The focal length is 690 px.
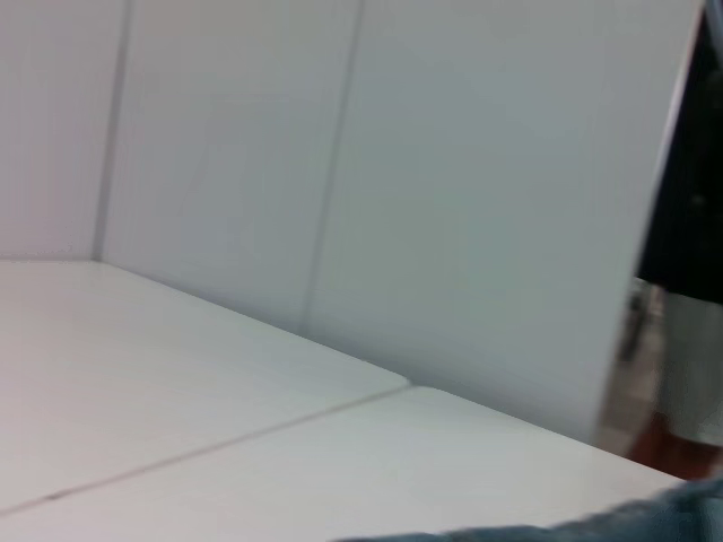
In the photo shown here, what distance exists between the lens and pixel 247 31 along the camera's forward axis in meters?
0.953

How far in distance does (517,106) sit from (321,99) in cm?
26.2

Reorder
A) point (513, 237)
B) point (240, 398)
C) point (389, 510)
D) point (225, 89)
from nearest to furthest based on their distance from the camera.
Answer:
1. point (389, 510)
2. point (240, 398)
3. point (513, 237)
4. point (225, 89)

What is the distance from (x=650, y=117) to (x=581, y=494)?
1.260ft

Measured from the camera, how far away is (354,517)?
1.488 feet

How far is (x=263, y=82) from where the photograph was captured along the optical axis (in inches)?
37.17

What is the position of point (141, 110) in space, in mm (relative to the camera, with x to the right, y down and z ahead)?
(-324, -251, 1055)

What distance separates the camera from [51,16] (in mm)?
947

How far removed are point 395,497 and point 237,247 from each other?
55.6cm

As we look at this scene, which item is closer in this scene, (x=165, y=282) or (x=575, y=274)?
(x=575, y=274)

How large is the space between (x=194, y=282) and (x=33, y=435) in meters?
0.548

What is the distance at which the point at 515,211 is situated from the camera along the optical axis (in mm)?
775

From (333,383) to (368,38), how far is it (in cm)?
43.3

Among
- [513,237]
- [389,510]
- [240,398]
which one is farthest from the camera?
[513,237]

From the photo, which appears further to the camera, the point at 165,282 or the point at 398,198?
the point at 165,282

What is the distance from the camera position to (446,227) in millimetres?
816

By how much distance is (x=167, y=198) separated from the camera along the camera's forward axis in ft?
3.408

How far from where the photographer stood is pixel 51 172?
1010 mm

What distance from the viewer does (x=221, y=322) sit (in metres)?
0.894

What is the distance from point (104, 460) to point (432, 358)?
44.7cm

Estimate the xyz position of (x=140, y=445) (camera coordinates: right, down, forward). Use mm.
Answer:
(-153, 122, 496)

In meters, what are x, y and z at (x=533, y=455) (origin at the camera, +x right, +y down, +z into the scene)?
(0.165, 0.166, 0.636)
